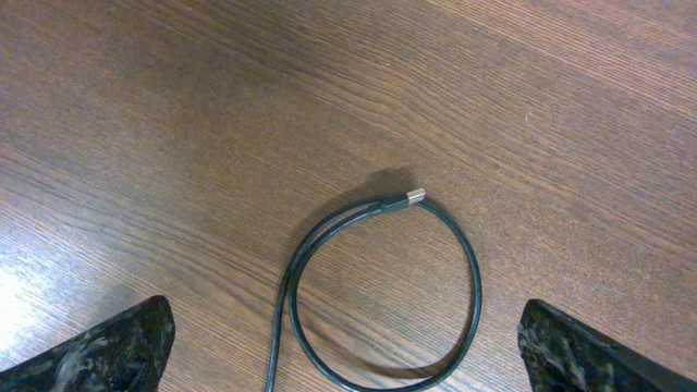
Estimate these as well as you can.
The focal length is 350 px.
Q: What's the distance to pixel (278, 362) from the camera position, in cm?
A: about 25.1 cm
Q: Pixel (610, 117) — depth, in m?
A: about 0.263 m
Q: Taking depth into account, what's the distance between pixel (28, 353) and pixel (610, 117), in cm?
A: about 46.5 cm
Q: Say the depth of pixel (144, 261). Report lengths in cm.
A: about 26.1 cm
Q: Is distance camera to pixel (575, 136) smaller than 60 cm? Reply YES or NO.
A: YES
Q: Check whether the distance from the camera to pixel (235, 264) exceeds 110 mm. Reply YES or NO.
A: YES
